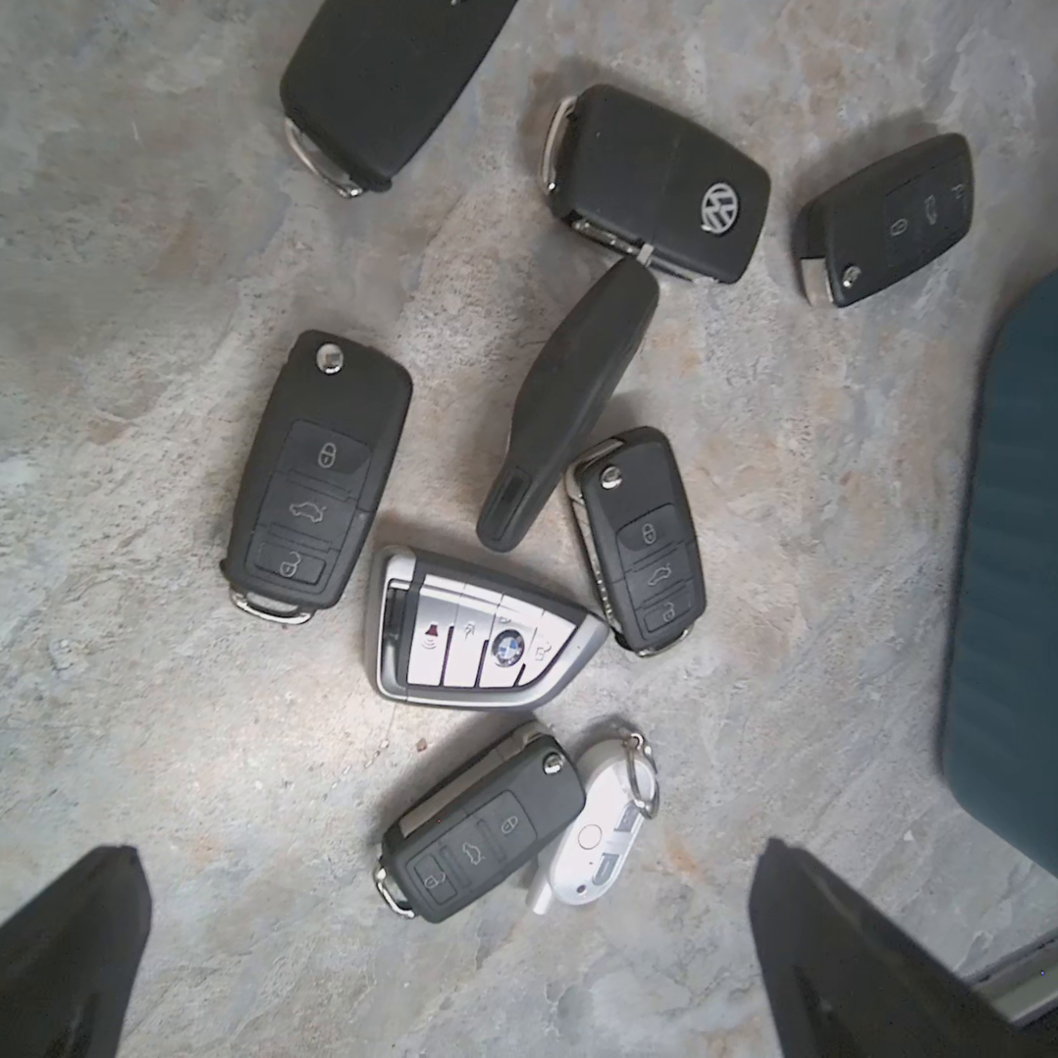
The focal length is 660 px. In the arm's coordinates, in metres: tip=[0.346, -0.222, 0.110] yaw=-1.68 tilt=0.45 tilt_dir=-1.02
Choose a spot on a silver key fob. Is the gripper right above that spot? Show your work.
Silver key fob: at (480, 643)
Going straight down, the gripper lands at: (330, 621)
Offset right in the image ≈ 0.039 m
Offset up in the image ≈ -0.007 m
Image right, in the arm's axes = (cos(yaw), sin(yaw)) = (cos(-1.68), sin(-1.68)) = (-0.109, -0.994)
Image up, in the arm's axes = (-sin(yaw), cos(yaw)) = (0.994, -0.109)
Move = offset right × image right + offset up × image up = 0.039 × (-0.109, -0.994) + (-0.007) × (0.994, -0.109) = (-0.011, -0.038) m
Goal = tip + move = (0.346, -0.222) + (-0.011, -0.038) = (0.335, -0.260) m
Distance to move = √((-0.011)² + (-0.038)²) = 0.040 m
Lined up (within 0.02 m)? 0.040 ≥ 0.02, so no
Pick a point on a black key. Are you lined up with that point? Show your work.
Black key: at (892, 217)
Going straight down, the gripper lands at: (330, 621)
Offset right in the image ≈ 0.168 m
Offset up in the image ≈ 0.105 m
Image right, in the arm's axes = (cos(yaw), sin(yaw)) = (cos(-1.68), sin(-1.68)) = (-0.109, -0.994)
Image up, in the arm's axes = (-sin(yaw), cos(yaw)) = (0.994, -0.109)
Move = offset right × image right + offset up × image up = 0.168 × (-0.109, -0.994) + 0.105 × (0.994, -0.109) = (0.086, -0.178) m
Goal = tip + move = (0.346, -0.222) + (0.086, -0.178) = (0.432, -0.400) m
Distance to move = √(0.086² + (-0.178)²) = 0.198 m
Lined up (within 0.02 m)? 0.198 ≥ 0.02, so no
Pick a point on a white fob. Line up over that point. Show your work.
White fob: at (578, 868)
Going straight down, the gripper lands at: (330, 621)
Offset right in the image ≈ 0.076 m
Offset up in the image ≈ -0.088 m
Image right, in the arm's axes = (cos(yaw), sin(yaw)) = (cos(-1.68), sin(-1.68)) = (-0.109, -0.994)
Image up, in the arm's axes = (-sin(yaw), cos(yaw)) = (0.994, -0.109)
Move = offset right × image right + offset up × image up = 0.076 × (-0.109, -0.994) + (-0.088) × (0.994, -0.109) = (-0.096, -0.066) m
Goal = tip + move = (0.346, -0.222) + (-0.096, -0.066) = (0.250, -0.288) m
Distance to move = √((-0.096)² + (-0.066)²) = 0.116 m
Lined up before moving (within 0.02 m)? 0.116 ≥ 0.02, so no
